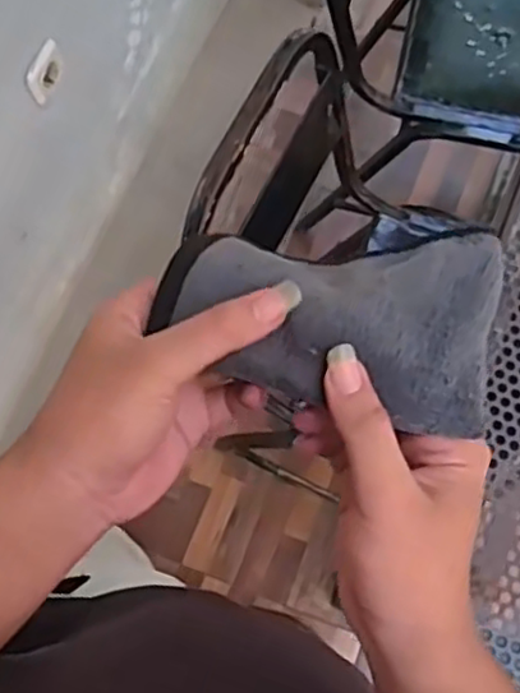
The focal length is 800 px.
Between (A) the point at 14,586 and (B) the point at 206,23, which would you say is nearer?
(A) the point at 14,586

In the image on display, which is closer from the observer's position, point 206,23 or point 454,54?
point 454,54

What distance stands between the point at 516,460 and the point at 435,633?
0.688m

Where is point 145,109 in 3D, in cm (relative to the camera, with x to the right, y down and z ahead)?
(-21.9, -45.6, 155.1)

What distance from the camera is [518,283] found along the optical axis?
77.0cm

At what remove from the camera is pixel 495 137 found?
3.777 feet

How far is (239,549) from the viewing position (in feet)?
4.602

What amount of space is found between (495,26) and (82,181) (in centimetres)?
71.4

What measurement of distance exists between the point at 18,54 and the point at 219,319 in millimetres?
923

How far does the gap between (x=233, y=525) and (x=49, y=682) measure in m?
1.080

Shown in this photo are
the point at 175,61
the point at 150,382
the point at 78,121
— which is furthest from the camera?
the point at 175,61

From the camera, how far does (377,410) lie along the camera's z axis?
32.8 centimetres

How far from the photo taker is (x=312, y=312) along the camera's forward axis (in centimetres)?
34.1

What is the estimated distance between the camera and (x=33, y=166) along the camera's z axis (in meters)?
1.232

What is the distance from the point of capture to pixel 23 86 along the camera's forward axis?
114.9cm

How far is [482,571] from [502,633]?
11.1 cm

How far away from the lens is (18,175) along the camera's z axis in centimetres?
121.1

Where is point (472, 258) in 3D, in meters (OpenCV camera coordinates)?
(0.099, -0.041, 0.364)

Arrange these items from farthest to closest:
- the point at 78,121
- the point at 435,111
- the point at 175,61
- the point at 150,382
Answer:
the point at 175,61 → the point at 78,121 → the point at 435,111 → the point at 150,382

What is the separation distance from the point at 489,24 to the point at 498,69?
0.079 m

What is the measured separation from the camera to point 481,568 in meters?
1.356

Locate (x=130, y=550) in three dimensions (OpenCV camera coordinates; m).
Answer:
(-0.186, 0.296, 1.171)

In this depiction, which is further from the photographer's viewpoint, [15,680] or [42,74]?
[42,74]
